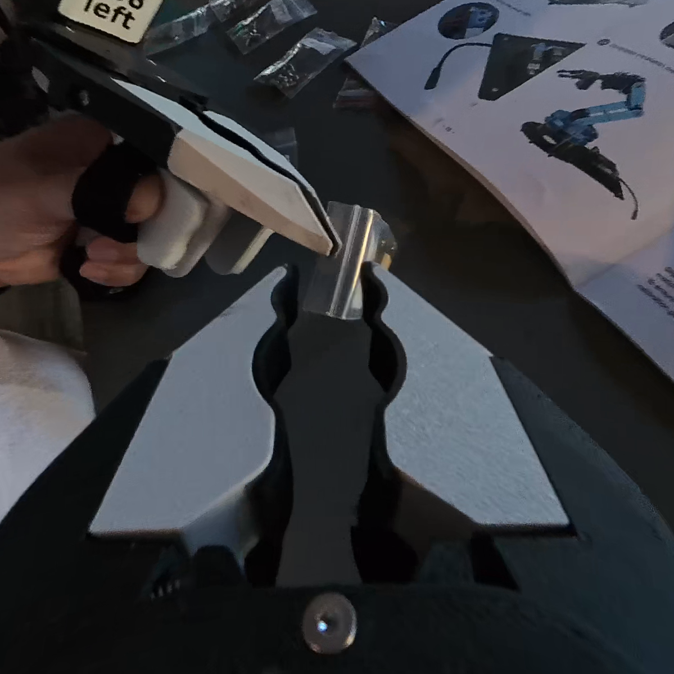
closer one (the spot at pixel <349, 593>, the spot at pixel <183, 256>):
The spot at pixel <349, 593>.
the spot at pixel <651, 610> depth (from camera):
5.7 centimeters.
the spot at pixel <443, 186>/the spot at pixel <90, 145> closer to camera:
The spot at pixel <90, 145>.
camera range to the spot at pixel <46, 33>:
16.6 centimeters.
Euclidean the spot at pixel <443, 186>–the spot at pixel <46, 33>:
17.8 centimeters.
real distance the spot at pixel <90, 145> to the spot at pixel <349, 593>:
19.9 centimeters.
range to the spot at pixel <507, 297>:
19.0 centimeters.
